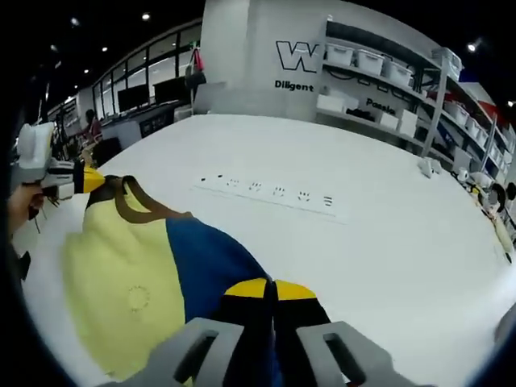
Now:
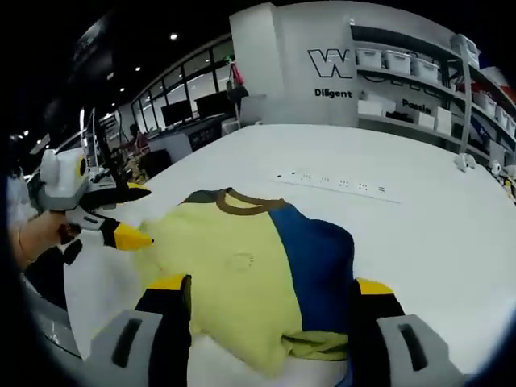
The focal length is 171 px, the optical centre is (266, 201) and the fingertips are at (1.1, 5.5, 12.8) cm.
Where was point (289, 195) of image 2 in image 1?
[205, 206]
